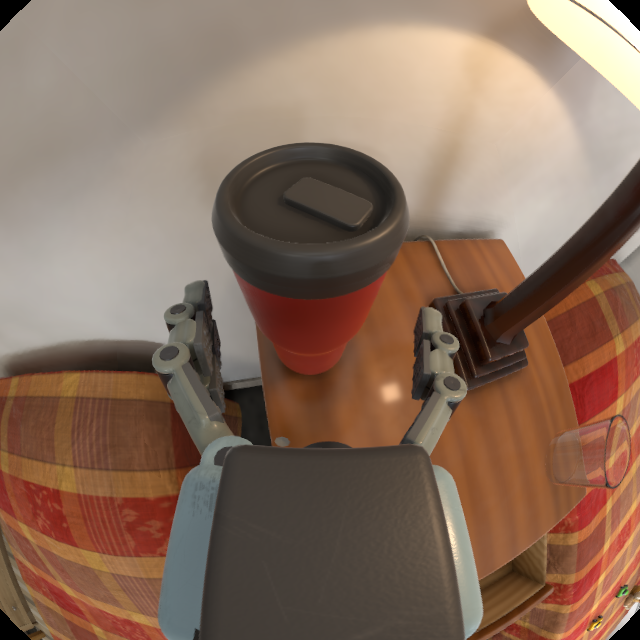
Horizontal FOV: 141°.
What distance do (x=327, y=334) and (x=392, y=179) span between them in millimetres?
79

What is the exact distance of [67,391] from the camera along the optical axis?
0.31 m

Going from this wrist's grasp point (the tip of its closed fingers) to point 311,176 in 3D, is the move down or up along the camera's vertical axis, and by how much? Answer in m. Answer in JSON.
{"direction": "up", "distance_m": 0.062}

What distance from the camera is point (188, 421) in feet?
0.22

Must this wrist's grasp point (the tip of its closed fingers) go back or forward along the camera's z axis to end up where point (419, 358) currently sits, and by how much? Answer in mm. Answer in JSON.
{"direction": "back", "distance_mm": 32}

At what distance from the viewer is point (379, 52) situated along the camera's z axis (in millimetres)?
115

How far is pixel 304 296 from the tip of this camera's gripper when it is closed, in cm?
5.6

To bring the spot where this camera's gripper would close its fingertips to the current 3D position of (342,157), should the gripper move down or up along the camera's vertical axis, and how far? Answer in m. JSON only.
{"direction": "up", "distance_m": 0.075}

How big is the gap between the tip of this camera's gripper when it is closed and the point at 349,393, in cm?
11.2

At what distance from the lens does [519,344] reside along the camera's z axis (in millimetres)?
205

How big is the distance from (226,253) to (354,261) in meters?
0.04

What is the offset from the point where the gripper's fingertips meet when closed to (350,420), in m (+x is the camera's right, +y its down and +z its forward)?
(0.029, 0.092, 0.073)

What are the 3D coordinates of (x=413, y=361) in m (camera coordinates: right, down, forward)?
(0.093, 0.041, 0.244)

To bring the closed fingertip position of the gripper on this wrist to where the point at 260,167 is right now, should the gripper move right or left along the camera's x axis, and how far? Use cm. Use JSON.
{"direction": "left", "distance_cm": 2.5}

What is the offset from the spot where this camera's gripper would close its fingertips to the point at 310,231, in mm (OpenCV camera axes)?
(-1, -30, -56)

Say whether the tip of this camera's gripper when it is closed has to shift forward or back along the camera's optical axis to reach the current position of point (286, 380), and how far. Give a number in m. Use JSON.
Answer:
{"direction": "forward", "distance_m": 0.086}

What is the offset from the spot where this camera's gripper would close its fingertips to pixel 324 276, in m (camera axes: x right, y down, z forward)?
(0.003, -0.011, -0.066)

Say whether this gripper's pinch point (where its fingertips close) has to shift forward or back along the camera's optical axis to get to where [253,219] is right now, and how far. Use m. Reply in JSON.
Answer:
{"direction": "back", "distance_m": 0.054}

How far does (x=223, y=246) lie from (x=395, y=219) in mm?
61

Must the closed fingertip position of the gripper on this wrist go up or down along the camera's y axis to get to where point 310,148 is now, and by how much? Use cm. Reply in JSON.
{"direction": "up", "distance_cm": 8.0}
